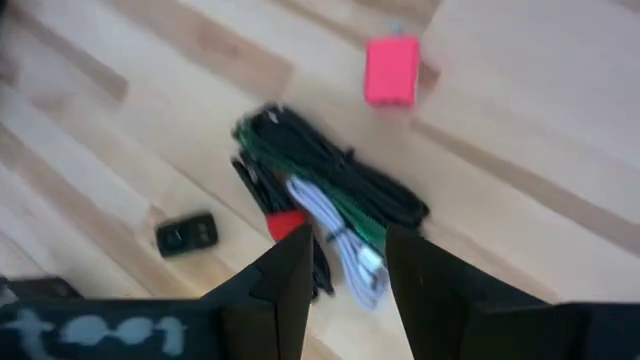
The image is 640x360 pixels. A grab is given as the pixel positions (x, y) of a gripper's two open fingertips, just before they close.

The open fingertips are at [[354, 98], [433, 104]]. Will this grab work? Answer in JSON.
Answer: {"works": true}

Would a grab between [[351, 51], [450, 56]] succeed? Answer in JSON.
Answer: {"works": true}

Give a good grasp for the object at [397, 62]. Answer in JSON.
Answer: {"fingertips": [[357, 80], [435, 80]]}

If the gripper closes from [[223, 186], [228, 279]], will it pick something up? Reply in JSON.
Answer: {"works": false, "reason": "slips"}

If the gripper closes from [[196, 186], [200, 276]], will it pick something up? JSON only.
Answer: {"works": true}

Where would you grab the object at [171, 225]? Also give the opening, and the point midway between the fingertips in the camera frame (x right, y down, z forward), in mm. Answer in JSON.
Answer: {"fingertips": [[189, 203], [203, 261]], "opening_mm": 53, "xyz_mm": [-113, 44, 289]}

